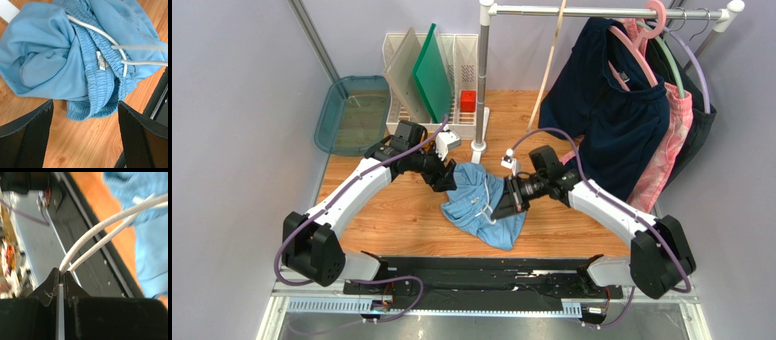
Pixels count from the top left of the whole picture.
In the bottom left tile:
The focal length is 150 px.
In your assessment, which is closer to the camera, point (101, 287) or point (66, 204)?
point (101, 287)

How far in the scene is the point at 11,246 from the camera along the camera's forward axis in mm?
1454

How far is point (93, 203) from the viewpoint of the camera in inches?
12.55

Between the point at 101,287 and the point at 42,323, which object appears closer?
the point at 42,323

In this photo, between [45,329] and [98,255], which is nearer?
[45,329]

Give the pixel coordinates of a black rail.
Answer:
(80, 231)

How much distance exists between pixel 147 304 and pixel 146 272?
18.1 centimetres

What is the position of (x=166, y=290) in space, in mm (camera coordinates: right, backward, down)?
(97, -192, 41)

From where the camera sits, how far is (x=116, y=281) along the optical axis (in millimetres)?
308

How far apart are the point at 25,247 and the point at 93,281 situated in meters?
0.53

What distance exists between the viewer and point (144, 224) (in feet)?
0.59

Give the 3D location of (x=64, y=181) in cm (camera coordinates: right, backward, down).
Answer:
(-5.0, -38.6, -19.5)

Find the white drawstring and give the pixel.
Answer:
[112,221]

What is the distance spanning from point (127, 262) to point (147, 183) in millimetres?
145

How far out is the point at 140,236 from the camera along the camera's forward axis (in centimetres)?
19.8

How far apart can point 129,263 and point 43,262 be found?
1.307 feet

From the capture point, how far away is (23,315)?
31 millimetres

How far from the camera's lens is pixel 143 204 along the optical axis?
0.425ft

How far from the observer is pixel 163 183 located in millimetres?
154
